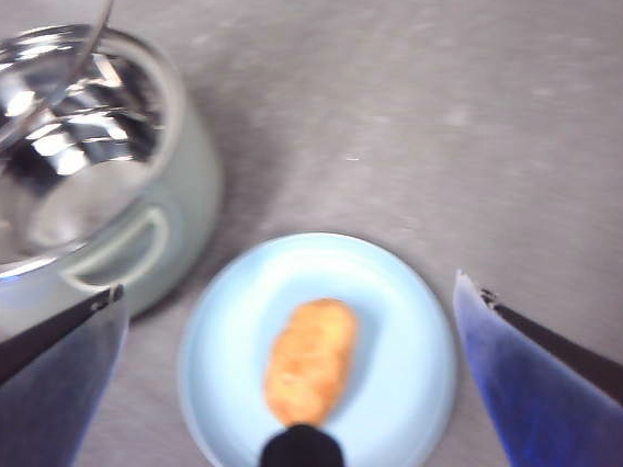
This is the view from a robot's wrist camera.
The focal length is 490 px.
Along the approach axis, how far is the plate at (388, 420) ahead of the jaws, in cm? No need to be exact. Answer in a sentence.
Projected onto the approach axis, the distance from the fingertips to the plate at (388, 420) comes to 16 cm.
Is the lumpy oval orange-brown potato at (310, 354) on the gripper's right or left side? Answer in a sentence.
To bring the tool in line with the lumpy oval orange-brown potato at (310, 354), nudge it right.
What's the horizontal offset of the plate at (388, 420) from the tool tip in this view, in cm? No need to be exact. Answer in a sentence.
The left/right gap between the gripper fingers and the plate at (388, 420) measures 7 cm to the right.
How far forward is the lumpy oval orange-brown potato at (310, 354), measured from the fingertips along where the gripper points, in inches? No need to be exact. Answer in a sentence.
The along-axis distance from the fingertips to the lumpy oval orange-brown potato at (310, 354) works out to 6 in.
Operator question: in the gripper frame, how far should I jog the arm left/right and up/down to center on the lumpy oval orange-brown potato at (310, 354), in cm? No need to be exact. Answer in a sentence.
The sideways and vertical offset from the gripper's axis to the lumpy oval orange-brown potato at (310, 354) is 1 cm to the right and 15 cm down.
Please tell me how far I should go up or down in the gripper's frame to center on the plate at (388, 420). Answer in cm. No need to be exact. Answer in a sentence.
The TCP, moving up or down in gripper coordinates to center on the plate at (388, 420), needs to go 20 cm down.
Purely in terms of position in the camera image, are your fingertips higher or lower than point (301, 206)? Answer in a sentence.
In the camera image, the fingertips appear lower than point (301, 206).
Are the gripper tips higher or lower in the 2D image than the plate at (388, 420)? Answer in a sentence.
In the 2D image, the gripper tips appear higher than the plate at (388, 420).
